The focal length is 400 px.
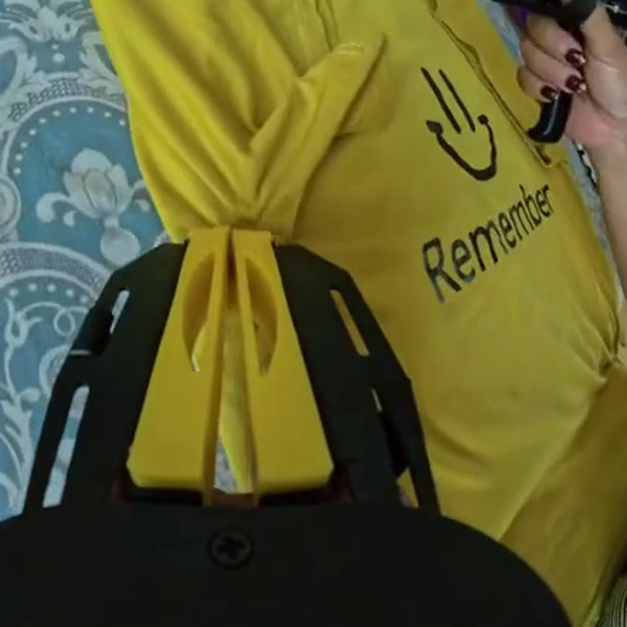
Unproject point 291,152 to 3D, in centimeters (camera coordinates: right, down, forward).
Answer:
(-1.4, -12.2, 28.8)

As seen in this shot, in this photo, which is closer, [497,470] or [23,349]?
[23,349]

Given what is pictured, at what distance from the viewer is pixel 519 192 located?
0.563 metres

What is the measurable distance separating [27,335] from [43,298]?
0.079ft

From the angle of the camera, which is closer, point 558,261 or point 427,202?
point 427,202

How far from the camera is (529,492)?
1.488 ft

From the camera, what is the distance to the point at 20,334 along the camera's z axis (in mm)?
187

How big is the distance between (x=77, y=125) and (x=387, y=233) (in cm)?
27.9

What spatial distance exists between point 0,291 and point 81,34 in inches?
8.28

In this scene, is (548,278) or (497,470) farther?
(548,278)

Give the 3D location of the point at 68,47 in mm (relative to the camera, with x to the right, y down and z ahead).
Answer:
(-178, -197, 214)

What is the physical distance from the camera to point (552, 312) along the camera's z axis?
0.547 m

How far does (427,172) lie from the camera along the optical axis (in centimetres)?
42.4

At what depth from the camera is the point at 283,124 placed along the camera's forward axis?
0.287 m

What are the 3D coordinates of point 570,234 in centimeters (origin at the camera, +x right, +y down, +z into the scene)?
(47.2, -12.0, 64.5)

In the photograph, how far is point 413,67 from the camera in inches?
18.00

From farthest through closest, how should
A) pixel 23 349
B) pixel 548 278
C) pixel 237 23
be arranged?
pixel 548 278 > pixel 237 23 > pixel 23 349

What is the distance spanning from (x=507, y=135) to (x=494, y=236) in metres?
0.229

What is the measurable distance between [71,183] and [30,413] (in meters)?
0.146

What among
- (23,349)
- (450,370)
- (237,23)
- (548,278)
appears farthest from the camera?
(548,278)

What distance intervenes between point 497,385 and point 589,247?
44.3cm

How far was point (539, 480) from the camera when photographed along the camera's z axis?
470mm

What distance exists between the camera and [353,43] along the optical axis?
15.15 inches
